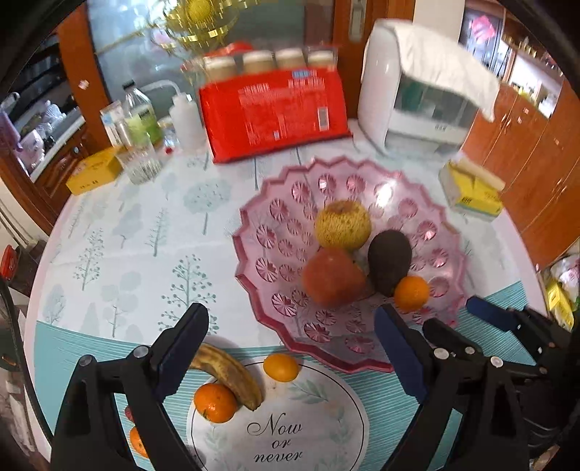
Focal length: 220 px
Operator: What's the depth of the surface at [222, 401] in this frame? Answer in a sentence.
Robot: The surface at [222, 401] has a depth from the camera of 6.6 in.
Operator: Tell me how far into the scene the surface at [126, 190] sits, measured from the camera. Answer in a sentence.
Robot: The z-distance from the camera to the surface at [126, 190] is 14.8 in.
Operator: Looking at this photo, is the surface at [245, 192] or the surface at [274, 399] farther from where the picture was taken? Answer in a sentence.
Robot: Comparing how far the surface at [245, 192] and the surface at [274, 399] are from the camera, the farther is the surface at [245, 192].
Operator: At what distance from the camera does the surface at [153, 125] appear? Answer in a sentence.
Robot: The camera sees the surface at [153, 125] at a depth of 15.7 in.
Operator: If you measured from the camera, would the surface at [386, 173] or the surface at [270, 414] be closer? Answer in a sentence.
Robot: Comparing the surface at [386, 173] with the surface at [270, 414], the nearer to the camera is the surface at [270, 414].
